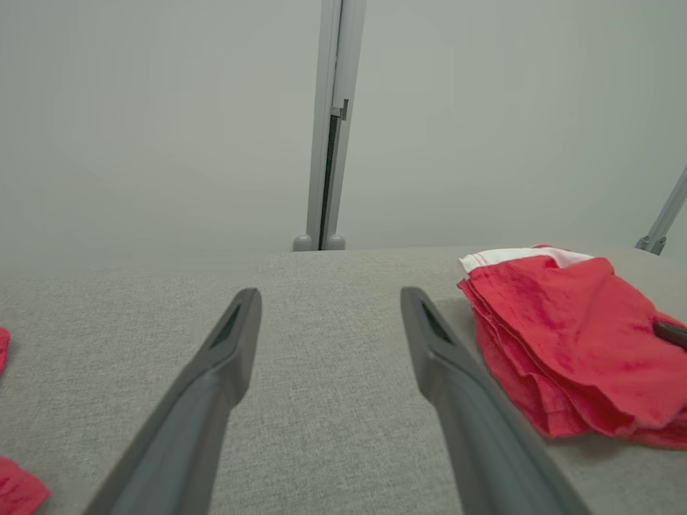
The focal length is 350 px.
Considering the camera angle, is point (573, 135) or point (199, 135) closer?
point (199, 135)

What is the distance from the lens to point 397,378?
8.95 inches

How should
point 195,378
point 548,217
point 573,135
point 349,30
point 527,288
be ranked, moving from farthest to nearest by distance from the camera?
1. point 548,217
2. point 573,135
3. point 349,30
4. point 527,288
5. point 195,378

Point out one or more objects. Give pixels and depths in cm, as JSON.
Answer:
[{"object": "vertical post", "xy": [324, 122], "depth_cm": 64.1}, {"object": "garment", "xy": [568, 336], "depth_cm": 21.6}]

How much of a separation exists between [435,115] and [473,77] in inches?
3.73

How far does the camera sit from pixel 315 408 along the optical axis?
20.1 cm

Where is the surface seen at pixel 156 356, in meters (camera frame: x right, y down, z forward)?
(-0.122, 0.065, 0.224)

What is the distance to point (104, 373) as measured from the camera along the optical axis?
20.8cm

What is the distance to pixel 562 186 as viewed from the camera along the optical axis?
0.86 m

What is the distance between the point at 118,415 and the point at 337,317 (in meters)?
0.16

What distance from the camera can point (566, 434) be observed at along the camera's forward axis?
0.19 m

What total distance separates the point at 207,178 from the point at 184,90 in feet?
0.47

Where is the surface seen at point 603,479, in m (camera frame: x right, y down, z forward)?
(0.141, 0.120, 0.181)

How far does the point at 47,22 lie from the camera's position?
1.521ft

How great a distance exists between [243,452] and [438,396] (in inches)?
5.43

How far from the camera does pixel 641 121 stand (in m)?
0.82

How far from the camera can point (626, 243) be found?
102.9cm

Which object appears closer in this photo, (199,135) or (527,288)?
(527,288)
